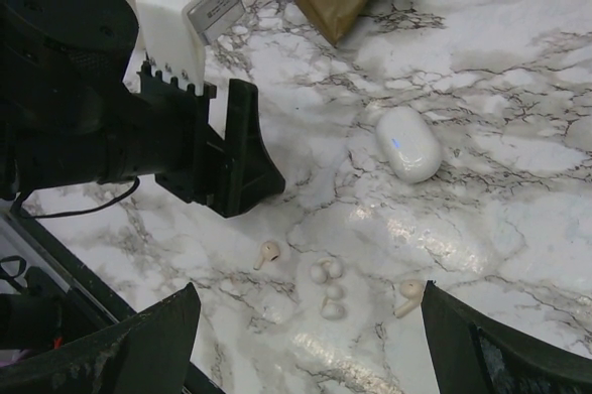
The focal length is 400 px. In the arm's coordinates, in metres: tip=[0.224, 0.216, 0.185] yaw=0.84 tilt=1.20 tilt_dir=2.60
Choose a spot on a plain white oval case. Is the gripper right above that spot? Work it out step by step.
Plain white oval case: pixel (408, 143)
Going straight down, the gripper lands at: (419, 326)
Gap right in the image ≈ 0.010 m, ignoring height (the point only appears left of the landing spot because of the viewpoint)
Gap up in the image ≈ 0.135 m
Image right, in the arm's axes = (cos(yaw), sin(yaw)) = (cos(0.84), sin(0.84)) = (0.667, 0.745)
Image up, in the arm's axes = (-sin(yaw), cos(yaw)) = (-0.745, 0.667)
Move = gap right × image right + gap up × image up = 0.010 × (0.667, 0.745) + 0.135 × (-0.745, 0.667) = (-0.094, 0.097) m
New position = tip + move = (0.224, 0.216) + (-0.094, 0.097) = (0.130, 0.313) m
Distance to move = √((-0.094)² + 0.097²) = 0.135 m
Lined up (within 0.02 m)? 0.135 ≥ 0.02, so no
